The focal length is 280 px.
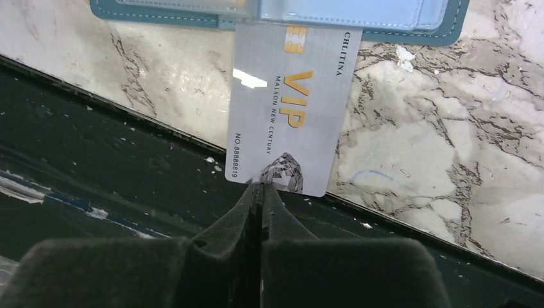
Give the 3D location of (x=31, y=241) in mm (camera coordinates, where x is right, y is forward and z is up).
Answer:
(-155, 176, -55)

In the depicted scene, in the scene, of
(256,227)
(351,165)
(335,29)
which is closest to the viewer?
(256,227)

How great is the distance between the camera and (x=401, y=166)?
0.455ft

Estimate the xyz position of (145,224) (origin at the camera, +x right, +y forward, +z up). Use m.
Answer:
(-0.077, 0.166, -0.041)

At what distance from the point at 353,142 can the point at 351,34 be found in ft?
0.16

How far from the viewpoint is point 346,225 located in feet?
0.51

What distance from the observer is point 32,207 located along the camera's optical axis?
0.547ft

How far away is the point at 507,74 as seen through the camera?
12.0 centimetres

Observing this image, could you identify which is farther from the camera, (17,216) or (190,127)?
(17,216)

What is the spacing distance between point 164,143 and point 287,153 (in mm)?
66

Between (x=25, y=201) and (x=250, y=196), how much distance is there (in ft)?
0.48

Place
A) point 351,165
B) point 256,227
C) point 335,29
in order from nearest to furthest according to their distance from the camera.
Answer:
point 256,227, point 335,29, point 351,165

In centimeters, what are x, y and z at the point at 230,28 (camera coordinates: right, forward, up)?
(-1.9, 12.3, 5.7)

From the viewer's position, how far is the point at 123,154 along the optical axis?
0.15 metres

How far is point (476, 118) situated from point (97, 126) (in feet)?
0.62

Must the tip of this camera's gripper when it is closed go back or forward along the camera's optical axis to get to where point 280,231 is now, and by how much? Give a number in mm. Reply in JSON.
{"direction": "back", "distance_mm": 66}

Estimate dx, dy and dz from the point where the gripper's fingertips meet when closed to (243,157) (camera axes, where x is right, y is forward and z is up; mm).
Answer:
(-10, -5, 18)

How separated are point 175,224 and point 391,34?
0.15 metres

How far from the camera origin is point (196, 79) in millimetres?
133

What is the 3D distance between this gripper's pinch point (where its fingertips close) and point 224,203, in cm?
2.5

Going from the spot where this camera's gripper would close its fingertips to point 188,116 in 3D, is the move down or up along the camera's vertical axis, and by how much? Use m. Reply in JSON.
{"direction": "up", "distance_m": 0.039}

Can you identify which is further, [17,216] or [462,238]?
[17,216]

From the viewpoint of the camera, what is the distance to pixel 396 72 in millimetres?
124

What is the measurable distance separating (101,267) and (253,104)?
0.11m

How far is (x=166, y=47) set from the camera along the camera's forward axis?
0.13 meters

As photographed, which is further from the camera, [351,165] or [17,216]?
[17,216]

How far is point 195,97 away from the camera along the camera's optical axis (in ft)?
0.45
